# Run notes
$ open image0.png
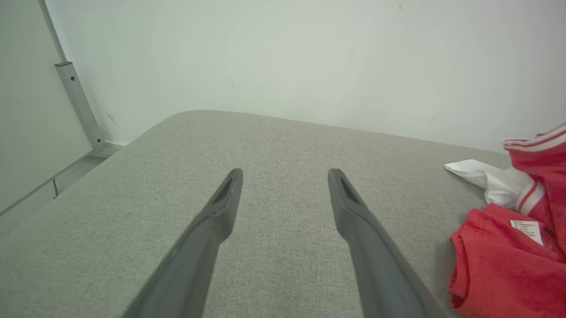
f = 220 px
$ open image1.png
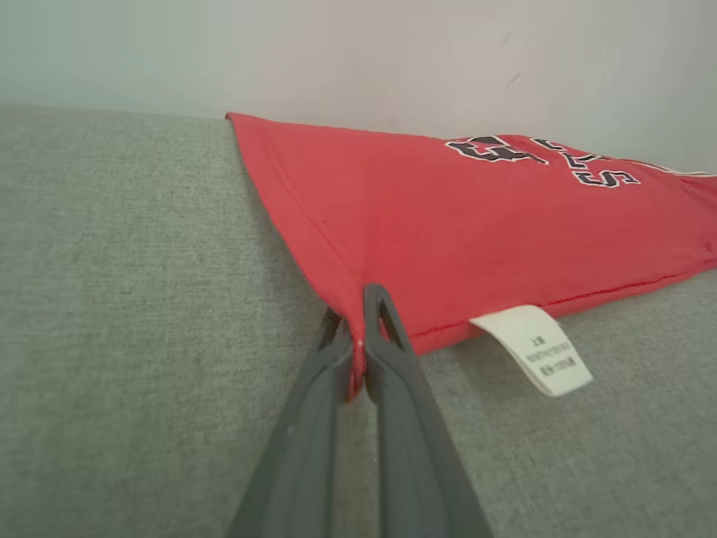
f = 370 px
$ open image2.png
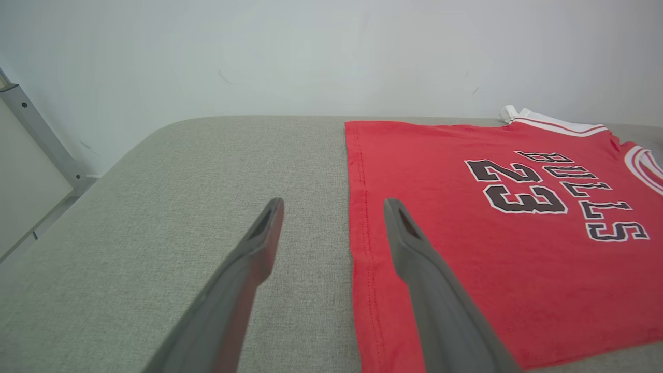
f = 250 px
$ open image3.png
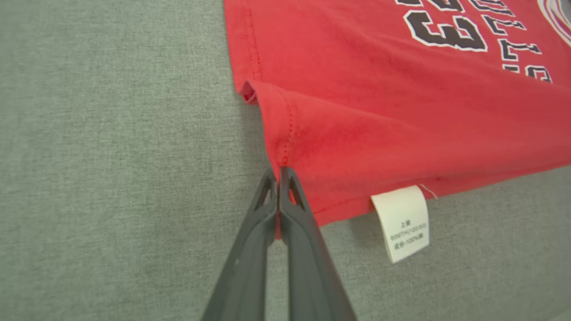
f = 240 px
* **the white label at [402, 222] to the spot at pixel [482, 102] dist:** 12.8 cm.
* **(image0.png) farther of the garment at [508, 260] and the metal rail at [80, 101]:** The metal rail.
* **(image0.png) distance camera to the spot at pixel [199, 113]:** 45.5 cm.
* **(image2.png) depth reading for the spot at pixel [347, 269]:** 20.1 cm.
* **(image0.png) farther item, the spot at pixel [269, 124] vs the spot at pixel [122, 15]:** The spot at pixel [122, 15].
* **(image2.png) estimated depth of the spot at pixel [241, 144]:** 34.6 cm.
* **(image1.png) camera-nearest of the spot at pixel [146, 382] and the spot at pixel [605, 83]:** The spot at pixel [146, 382].
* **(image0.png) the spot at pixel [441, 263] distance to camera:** 19.9 cm.
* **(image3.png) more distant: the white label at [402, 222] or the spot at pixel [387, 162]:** The spot at pixel [387, 162].
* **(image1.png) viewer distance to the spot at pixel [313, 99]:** 31.9 cm.
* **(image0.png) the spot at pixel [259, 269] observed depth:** 19.0 cm.
